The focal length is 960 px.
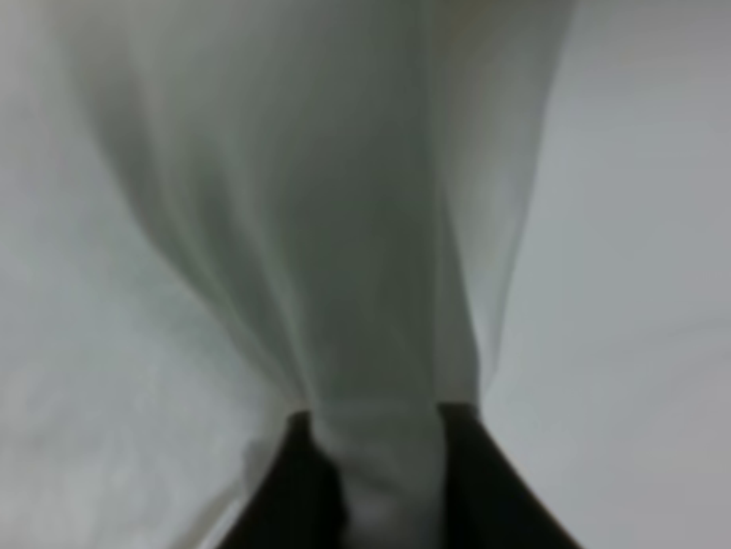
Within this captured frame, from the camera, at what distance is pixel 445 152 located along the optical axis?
0.249 m

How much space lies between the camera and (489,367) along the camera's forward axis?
26.1 centimetres

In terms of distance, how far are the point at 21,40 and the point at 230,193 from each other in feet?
0.197

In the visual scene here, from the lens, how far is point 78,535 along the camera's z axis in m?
0.243

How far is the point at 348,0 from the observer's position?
0.232 m

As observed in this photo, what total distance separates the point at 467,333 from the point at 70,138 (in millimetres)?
115

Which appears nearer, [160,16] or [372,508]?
[372,508]

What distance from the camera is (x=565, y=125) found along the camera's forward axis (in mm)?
252

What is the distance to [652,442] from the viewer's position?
0.276m

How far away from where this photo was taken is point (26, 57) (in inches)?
8.84

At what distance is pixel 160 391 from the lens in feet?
0.796

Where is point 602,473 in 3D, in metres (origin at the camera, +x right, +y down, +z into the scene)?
(0.067, 0.056, 0.277)

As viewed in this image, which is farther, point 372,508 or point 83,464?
point 83,464

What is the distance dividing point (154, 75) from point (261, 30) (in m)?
0.028

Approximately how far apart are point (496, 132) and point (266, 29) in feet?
0.214

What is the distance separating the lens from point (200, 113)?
231 millimetres

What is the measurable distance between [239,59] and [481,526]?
163 mm

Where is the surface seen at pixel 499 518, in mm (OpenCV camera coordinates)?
(13, 24, 95)

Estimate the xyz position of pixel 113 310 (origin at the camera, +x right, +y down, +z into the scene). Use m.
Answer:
(-0.063, 0.009, 0.237)
